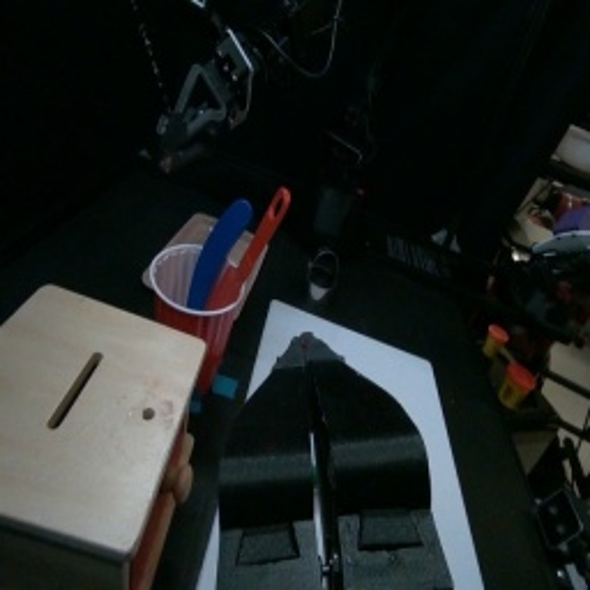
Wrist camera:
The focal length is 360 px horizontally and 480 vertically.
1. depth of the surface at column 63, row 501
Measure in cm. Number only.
20.8
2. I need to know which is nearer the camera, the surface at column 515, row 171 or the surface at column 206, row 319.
surface at column 206, row 319
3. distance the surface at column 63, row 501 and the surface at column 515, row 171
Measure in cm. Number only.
91.4
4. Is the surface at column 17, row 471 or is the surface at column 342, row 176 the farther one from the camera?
surface at column 342, row 176
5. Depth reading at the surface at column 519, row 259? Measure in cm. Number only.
86.7
